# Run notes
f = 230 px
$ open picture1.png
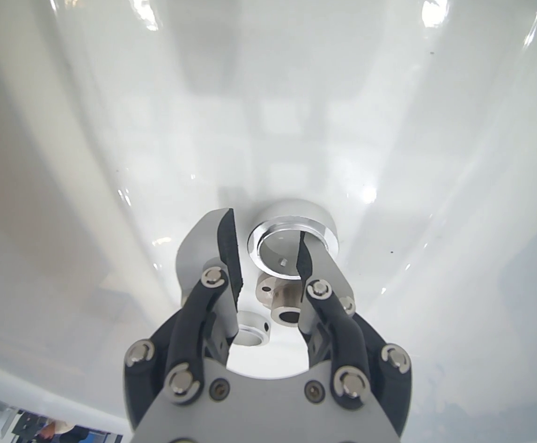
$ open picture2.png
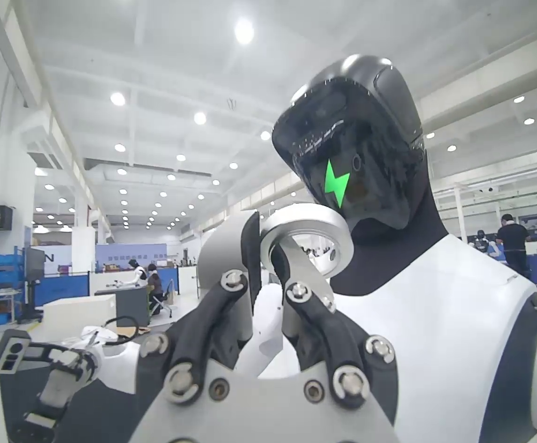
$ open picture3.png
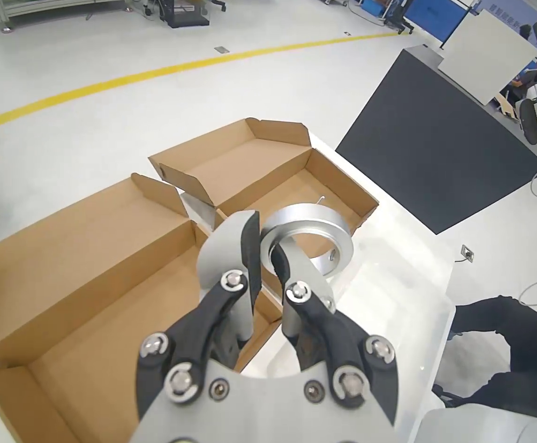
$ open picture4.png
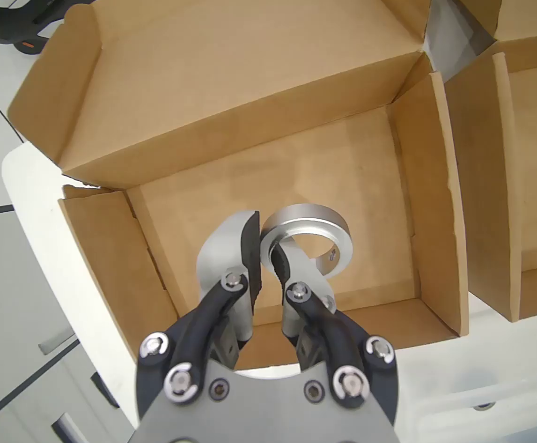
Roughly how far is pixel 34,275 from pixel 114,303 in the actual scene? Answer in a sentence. The distance is about 43.5 centimetres.
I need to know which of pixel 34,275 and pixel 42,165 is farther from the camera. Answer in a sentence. That's pixel 34,275.
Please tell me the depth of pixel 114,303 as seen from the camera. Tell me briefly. Looks like 21.6 centimetres.
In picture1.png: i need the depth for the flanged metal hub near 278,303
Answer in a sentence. It's roughly 14.4 centimetres from the lens.
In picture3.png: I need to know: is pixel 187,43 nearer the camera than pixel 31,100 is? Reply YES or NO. NO.
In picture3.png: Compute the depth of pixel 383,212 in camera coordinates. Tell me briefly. About 61.7 centimetres.
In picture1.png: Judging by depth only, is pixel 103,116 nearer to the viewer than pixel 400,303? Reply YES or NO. YES.
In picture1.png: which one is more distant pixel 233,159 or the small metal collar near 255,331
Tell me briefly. Farther: the small metal collar near 255,331
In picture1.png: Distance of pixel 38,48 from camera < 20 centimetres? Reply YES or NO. YES.
